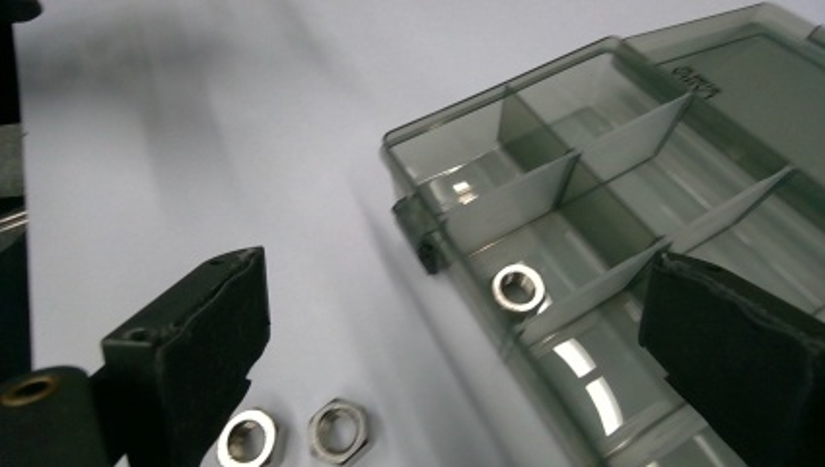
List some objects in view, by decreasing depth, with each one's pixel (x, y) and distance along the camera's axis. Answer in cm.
- transparent gray plastic box: [547, 195], 18.5 cm
- silver hex nut: [320, 427], 15.4 cm

